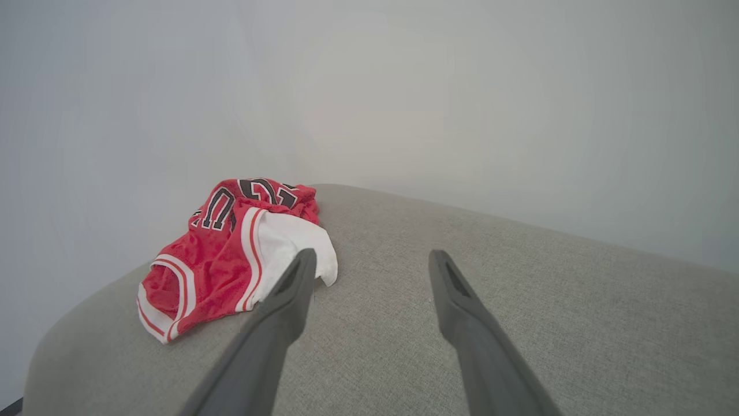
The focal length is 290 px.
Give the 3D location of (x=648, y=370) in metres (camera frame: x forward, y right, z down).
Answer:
(0.178, 0.186, 0.108)

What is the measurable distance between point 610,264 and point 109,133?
106.0cm

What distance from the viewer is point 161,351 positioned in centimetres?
26.4

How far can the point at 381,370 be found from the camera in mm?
207

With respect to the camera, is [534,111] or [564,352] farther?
[534,111]

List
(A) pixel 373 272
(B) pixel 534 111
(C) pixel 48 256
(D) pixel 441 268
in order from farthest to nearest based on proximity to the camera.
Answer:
(C) pixel 48 256 > (B) pixel 534 111 > (A) pixel 373 272 > (D) pixel 441 268

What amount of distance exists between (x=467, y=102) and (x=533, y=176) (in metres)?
0.161

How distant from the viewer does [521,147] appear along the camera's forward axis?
0.449 m

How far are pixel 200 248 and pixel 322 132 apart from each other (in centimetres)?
49.2

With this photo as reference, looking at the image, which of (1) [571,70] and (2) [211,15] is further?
(2) [211,15]

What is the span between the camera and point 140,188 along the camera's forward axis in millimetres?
809

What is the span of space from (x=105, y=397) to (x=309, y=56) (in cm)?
67.6

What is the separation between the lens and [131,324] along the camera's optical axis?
30.5 centimetres

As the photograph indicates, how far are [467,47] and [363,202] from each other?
0.921 feet

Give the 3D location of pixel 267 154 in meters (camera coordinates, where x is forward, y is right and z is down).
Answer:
(1.006, -0.354, -0.184)

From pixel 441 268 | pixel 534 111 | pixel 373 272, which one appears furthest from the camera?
pixel 534 111

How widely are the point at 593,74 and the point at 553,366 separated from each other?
1.145 ft

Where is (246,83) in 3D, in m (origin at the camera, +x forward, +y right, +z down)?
(0.894, -0.382, -0.389)

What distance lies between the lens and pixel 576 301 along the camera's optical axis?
235mm

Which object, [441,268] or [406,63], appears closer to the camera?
[441,268]

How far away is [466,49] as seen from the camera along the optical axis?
0.425m

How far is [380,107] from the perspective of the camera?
59.4 centimetres

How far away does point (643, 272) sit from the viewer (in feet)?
0.834
